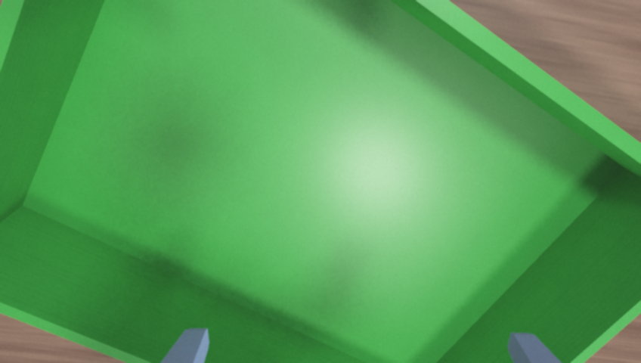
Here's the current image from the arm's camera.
(1) How far is the bin located at x=305, y=184 away from the spot at x=286, y=226 (mm)? Leave out the unit.
Solution: 28
(2) How far does the bin located at x=305, y=184 lie from the point of view of this shot (mm)? Leave out the unit.
Solution: 236
(3) At what distance from the camera does the spot at x=73, y=290 appear (mm)? Leave out the unit.
Solution: 210
(4) What's the distance from my viewpoint to the spot at x=100, y=17 (mm)? Leave out the unit.
Solution: 198
(5) What's the distance from my viewpoint to the spot at x=524, y=118 (mm)? Leave out the unit.
Solution: 224
(6) Along the viewing direction, how far away is the spot at x=263, y=45 (mm)? Leave out the unit.
Solution: 206
(7) I need the actual distance from the spot at x=73, y=290 to the spot at x=100, y=17, not the on-screen one. I need it in mm. Leave out the unit.
Solution: 129
